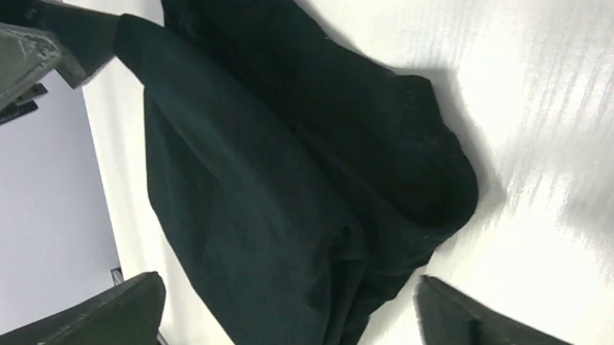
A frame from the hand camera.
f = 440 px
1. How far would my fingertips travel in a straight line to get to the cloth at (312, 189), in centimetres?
6.0 centimetres.
